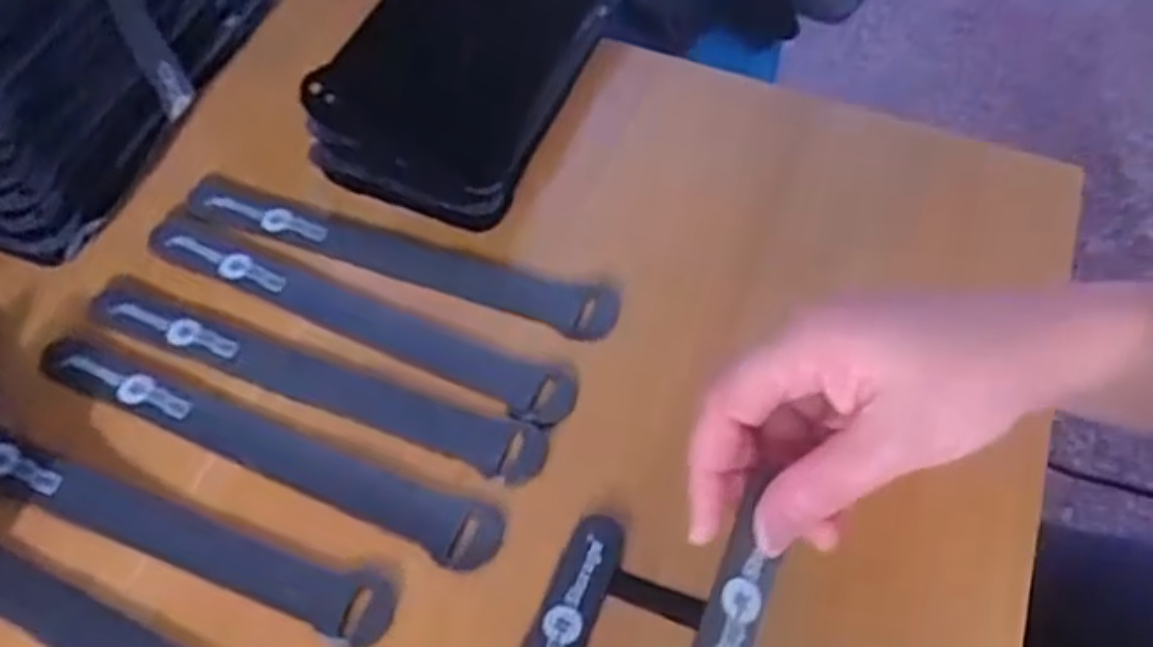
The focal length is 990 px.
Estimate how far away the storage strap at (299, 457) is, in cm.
38.1
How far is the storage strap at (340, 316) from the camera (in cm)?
42.2
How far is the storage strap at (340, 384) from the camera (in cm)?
40.4
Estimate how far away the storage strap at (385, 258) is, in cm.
43.6
